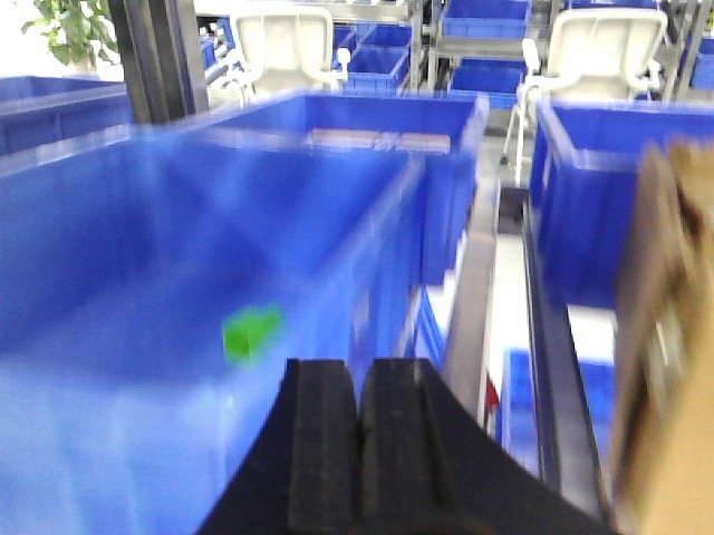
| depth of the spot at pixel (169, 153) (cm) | 59.2 |
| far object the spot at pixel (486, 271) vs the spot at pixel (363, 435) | spot at pixel (486, 271) |
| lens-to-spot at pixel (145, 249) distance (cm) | 61.1 |
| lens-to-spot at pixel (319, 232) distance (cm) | 58.7 |
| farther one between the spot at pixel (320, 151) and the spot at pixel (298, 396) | spot at pixel (320, 151) |
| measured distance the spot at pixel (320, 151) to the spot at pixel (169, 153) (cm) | 16.8 |
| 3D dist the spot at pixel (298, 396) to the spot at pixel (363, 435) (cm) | 1.6 |
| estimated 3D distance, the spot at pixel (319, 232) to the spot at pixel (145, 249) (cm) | 19.5 |
